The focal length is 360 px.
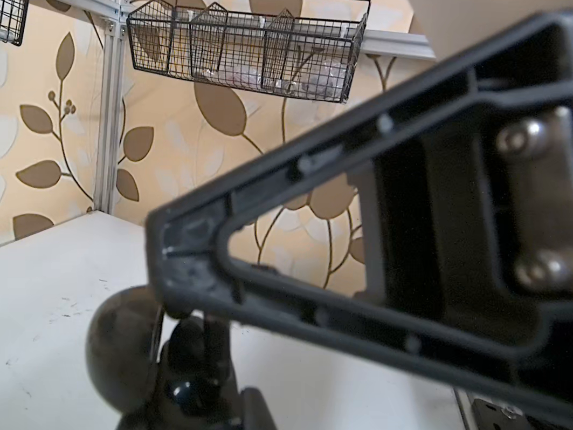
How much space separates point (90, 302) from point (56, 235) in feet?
0.734

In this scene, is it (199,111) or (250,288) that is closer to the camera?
(250,288)

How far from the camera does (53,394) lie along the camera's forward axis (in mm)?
325

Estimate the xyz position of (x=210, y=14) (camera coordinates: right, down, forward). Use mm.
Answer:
(-145, -355, 657)

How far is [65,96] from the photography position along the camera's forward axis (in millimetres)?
626

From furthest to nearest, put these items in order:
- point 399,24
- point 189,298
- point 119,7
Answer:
point 119,7 → point 399,24 → point 189,298

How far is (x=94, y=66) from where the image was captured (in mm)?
682

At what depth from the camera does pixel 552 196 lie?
0.243 ft

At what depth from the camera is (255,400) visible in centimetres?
8.8

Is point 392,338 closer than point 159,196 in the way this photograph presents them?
Yes

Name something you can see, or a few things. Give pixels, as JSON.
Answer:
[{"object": "open black charging case", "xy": [119, 356]}]

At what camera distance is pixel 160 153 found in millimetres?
772

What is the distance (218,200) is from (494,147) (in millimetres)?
52

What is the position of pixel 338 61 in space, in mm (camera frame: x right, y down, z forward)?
(76, -233, 617)

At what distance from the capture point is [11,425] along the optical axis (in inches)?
11.13

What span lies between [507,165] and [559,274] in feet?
0.062

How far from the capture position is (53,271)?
1.660ft

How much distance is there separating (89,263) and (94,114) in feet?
1.121
